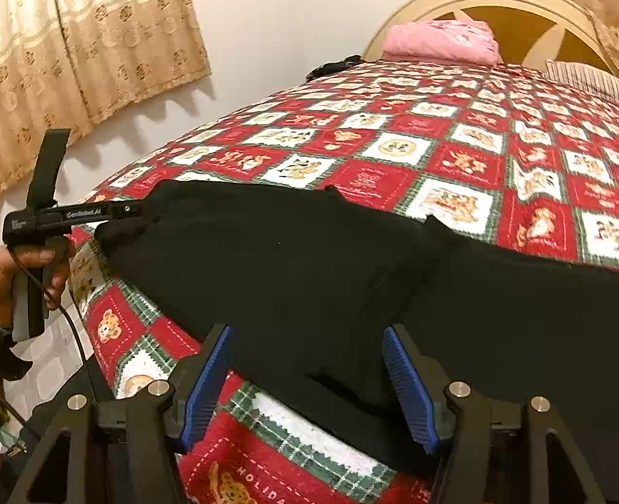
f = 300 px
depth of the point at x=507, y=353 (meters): 0.115
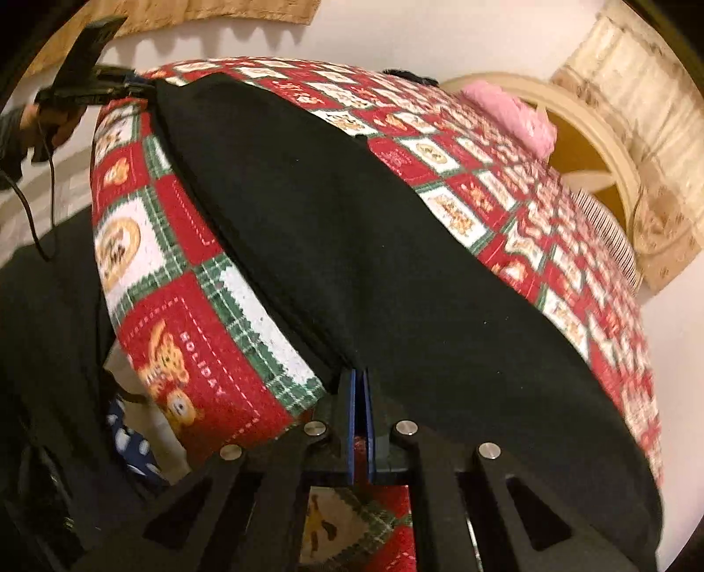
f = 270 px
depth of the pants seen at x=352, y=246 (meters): 0.158
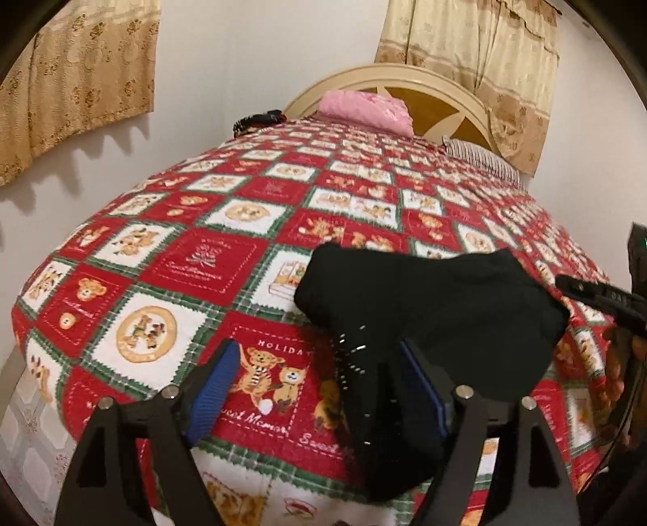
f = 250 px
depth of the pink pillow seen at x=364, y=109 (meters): 1.128
